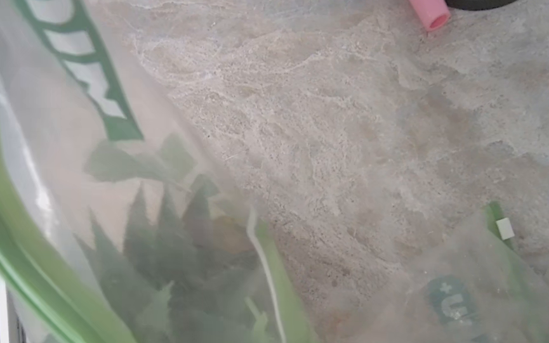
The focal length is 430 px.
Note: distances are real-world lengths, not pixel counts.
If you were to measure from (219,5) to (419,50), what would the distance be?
0.721 ft

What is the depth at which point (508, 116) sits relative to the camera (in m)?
0.429

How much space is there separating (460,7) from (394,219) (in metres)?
0.218

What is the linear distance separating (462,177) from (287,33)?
22.3cm

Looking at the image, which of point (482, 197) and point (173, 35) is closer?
point (482, 197)

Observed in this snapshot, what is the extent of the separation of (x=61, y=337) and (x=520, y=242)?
38.8cm

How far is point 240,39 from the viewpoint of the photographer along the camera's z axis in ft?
1.619

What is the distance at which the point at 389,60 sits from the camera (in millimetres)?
465

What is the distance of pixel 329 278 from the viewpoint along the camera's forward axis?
0.371 meters

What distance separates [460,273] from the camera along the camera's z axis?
1.208 feet

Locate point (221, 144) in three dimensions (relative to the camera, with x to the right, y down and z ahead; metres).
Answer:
(-0.056, -0.023, 0.438)

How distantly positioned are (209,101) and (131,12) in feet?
0.540

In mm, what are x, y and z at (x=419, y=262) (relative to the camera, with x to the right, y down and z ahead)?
(118, 73, 374)

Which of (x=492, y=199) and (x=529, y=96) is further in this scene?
(x=529, y=96)

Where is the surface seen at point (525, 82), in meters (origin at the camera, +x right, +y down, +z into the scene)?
(0.218, -0.069, 0.443)

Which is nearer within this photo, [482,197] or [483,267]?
[483,267]

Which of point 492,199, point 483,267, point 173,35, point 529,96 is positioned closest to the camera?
point 483,267

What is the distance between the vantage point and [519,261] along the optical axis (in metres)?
0.370

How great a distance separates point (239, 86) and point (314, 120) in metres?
0.088

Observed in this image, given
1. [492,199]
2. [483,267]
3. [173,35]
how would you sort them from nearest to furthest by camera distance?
1. [483,267]
2. [492,199]
3. [173,35]

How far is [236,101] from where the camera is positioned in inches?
18.05

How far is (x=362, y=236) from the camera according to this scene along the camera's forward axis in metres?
0.387

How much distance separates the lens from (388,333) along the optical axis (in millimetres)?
348
